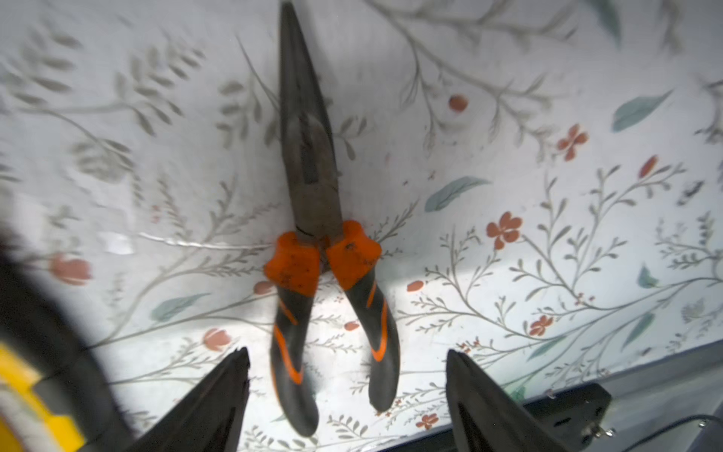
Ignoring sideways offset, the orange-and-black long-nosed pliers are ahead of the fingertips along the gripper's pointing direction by 2 centimeters.
